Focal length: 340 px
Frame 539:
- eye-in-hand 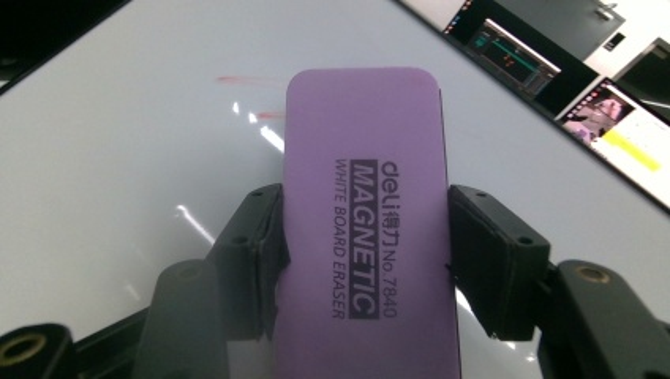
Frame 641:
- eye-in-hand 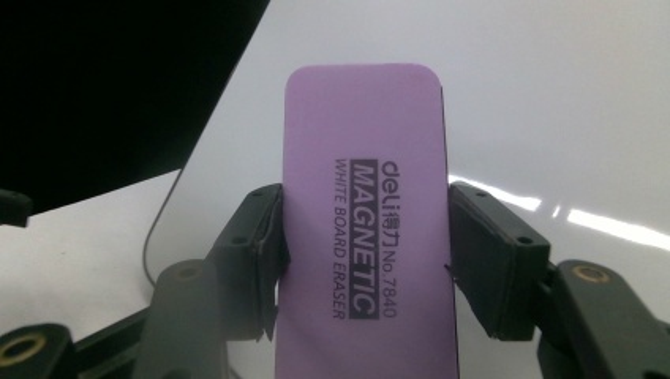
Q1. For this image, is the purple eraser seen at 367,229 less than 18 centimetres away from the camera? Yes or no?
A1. yes

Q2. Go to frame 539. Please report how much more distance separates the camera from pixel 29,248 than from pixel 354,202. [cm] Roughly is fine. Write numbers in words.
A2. three centimetres

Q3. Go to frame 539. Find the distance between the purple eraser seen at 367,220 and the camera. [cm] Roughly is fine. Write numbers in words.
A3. nine centimetres

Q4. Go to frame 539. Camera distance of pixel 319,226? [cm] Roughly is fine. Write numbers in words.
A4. nine centimetres

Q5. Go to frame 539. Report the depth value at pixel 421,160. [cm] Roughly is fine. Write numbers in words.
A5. nine centimetres

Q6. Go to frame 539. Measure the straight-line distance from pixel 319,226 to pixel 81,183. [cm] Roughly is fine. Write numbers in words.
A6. ten centimetres

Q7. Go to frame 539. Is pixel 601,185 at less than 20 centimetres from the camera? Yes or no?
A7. yes

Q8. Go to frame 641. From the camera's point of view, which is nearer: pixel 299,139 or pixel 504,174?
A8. pixel 299,139

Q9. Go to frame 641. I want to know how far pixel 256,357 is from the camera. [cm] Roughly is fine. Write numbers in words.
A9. nineteen centimetres

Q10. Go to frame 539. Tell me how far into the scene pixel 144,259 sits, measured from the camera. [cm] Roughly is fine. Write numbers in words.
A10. twelve centimetres

